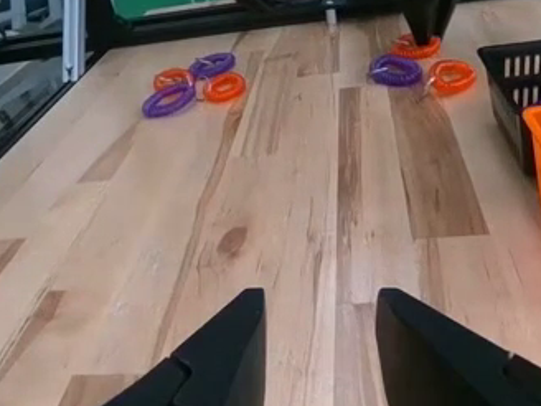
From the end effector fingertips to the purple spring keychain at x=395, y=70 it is 436 mm.
